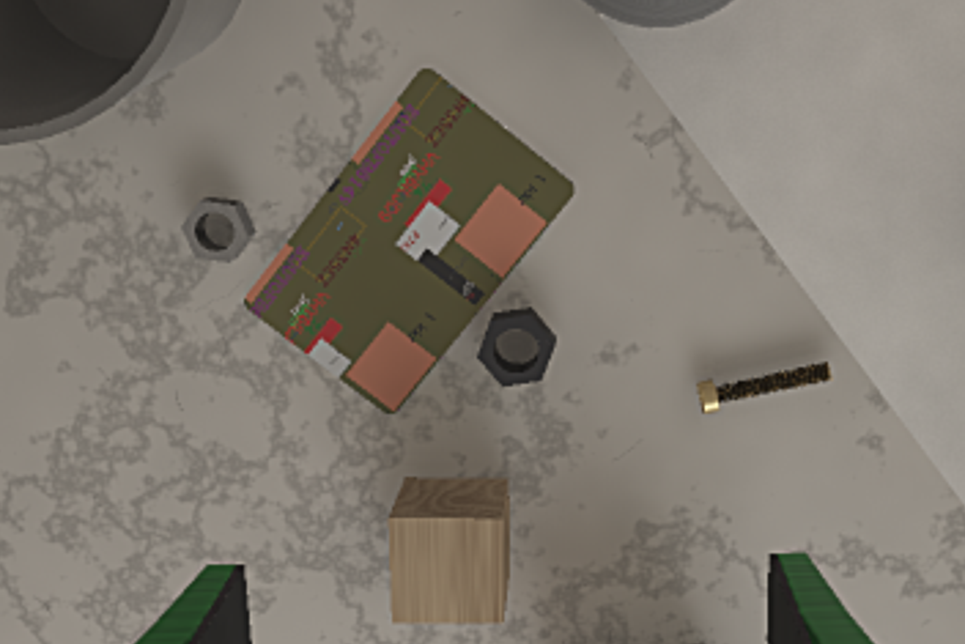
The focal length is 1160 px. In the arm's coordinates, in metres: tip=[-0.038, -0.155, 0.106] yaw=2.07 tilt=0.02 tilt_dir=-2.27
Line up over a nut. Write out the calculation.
Nut: at (516, 371)
Going straight down, the gripper lands at: (541, 341)
Offset right in the image ≈ -0.008 m
Offset up in the image ≈ -0.010 m
Image right, in the arm's axes = (cos(yaw), sin(yaw)) = (cos(2.07), sin(2.07)) = (-0.479, 0.878)
Image up, in the arm's axes = (-sin(yaw), cos(yaw)) = (-0.878, -0.479)
Move = offset right × image right + offset up × image up = -0.008 × (-0.479, 0.878) + (-0.010) × (-0.878, -0.479) = (0.013, -0.002) m
New position = tip + move = (-0.038, -0.155) + (0.013, -0.002) = (-0.025, -0.157) m
Distance to move = √(0.013² + (-0.002)²) = 0.013 m
Already lined up (within 0.02 m)? 0.013 < 0.02, so yes
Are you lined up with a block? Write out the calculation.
Block: at (450, 552)
Going straight down, the gripper lands at: (541, 341)
Offset right in the image ≈ -0.026 m
Offset up in the image ≈ -0.053 m
Image right, in the arm's axes = (cos(yaw), sin(yaw)) = (cos(2.07), sin(2.07)) = (-0.479, 0.878)
Image up, in the arm's axes = (-sin(yaw), cos(yaw)) = (-0.878, -0.479)
Move = offset right × image right + offset up × image up = -0.026 × (-0.479, 0.878) + (-0.053) × (-0.878, -0.479) = (0.059, 0.003) m
New position = tip + move = (-0.038, -0.155) + (0.059, 0.003) = (0.021, -0.152) m
Distance to move = √(0.059² + 0.003²) = 0.059 m
Lined up (within 0.02 m)? 0.059 ≥ 0.02, so no
